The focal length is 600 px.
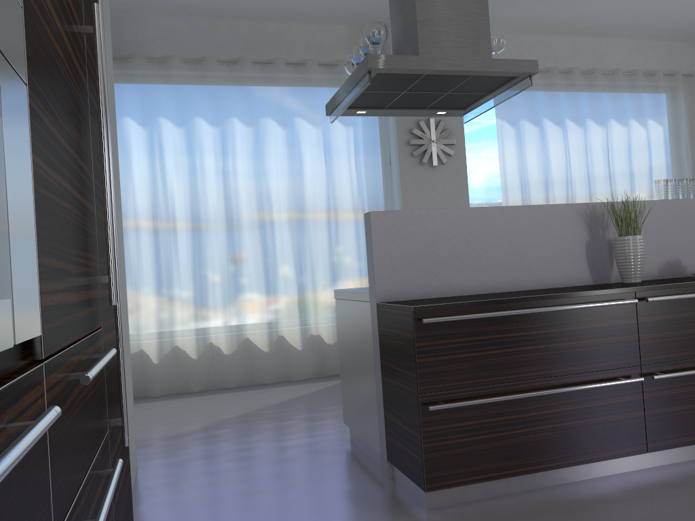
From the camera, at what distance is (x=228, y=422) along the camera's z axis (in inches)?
169

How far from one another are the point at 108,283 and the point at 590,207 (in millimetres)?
2565

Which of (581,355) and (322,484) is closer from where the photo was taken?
(581,355)

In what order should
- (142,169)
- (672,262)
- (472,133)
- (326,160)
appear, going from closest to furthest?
1. (672,262)
2. (142,169)
3. (326,160)
4. (472,133)

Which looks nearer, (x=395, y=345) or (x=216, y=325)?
(x=395, y=345)

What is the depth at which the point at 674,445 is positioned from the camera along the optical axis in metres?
2.80

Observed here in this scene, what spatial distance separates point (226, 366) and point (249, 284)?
0.79m

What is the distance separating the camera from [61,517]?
3.48 feet

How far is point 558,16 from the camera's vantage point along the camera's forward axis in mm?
6227

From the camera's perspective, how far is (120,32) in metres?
5.53

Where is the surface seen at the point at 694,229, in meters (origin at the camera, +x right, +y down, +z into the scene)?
(2.00, -0.18, 3.46)

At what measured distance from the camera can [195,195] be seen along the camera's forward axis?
558 cm

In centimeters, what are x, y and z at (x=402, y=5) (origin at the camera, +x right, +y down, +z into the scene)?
(30, -139, 329)

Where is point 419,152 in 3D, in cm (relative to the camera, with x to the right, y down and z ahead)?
(72, -108, 606)

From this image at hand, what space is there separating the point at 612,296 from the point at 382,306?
1.05 metres

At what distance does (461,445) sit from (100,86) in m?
1.90

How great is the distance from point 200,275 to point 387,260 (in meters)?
3.06

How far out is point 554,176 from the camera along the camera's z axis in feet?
21.8

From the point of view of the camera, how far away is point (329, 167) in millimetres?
5943

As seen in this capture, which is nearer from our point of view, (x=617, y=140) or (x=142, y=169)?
(x=142, y=169)

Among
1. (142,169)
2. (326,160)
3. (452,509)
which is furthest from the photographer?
(326,160)

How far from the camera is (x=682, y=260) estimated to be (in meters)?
3.43

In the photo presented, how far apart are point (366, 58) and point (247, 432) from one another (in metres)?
2.47
